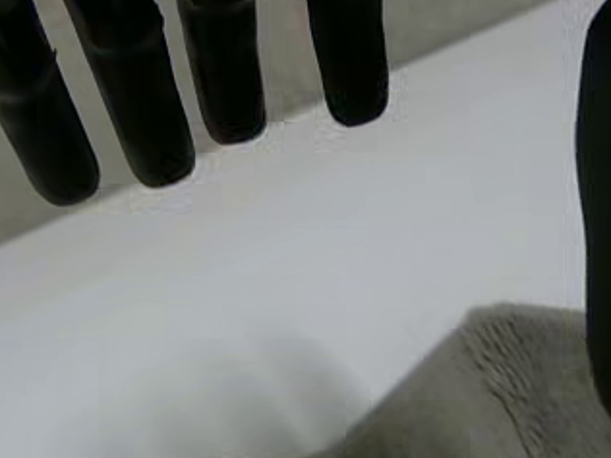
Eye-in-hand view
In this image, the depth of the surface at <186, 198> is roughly 52.9 cm.
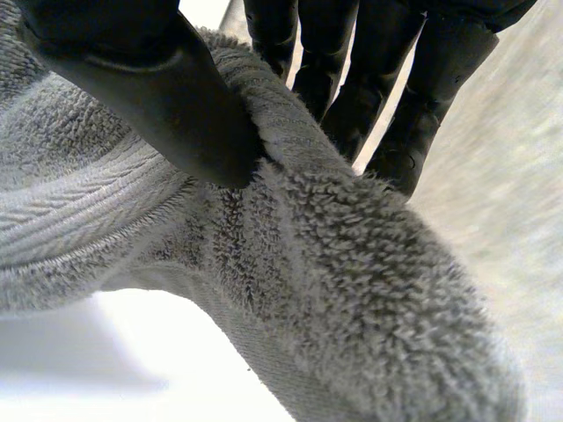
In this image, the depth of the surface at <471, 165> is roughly 51.3 cm.
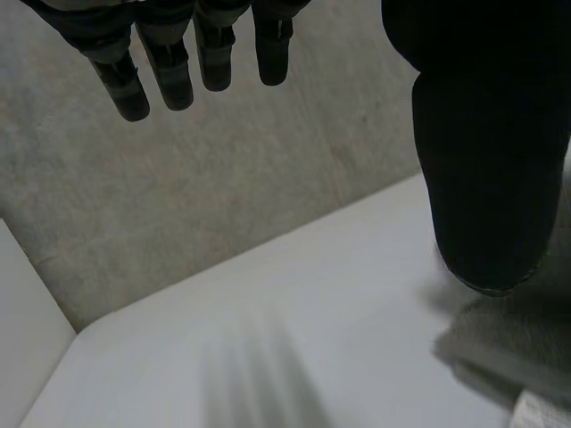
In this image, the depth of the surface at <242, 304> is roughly 48.7 cm.
